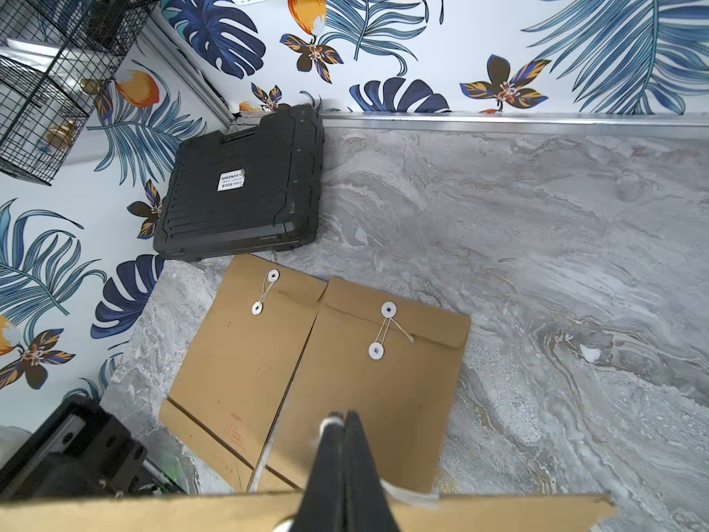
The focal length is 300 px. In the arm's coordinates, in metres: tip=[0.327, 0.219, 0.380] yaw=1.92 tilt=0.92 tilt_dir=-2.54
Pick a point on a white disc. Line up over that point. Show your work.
White disc: at (374, 350)
Going straight down, the gripper lands at: (430, 409)
Error right in the picture ≈ -0.078 m
Error up in the picture ≈ 0.078 m
Picture right, in the arm's axes = (cos(yaw), sin(yaw)) = (cos(1.92), sin(1.92)) = (-0.342, 0.940)
Picture up, in the arm's axes = (-sin(yaw), cos(yaw)) = (-0.940, -0.342)
Move = error right · picture right + error up · picture up = -0.078 · (-0.342, 0.940) + 0.078 · (-0.940, -0.342) = (-0.047, -0.100) m
New position = tip + move = (0.327, 0.219) + (-0.047, -0.100) = (0.280, 0.119) m
Distance to move = √((-0.047)² + (-0.100)²) = 0.110 m
Lined up before moving (within 0.02 m)? 0.110 ≥ 0.02, so no
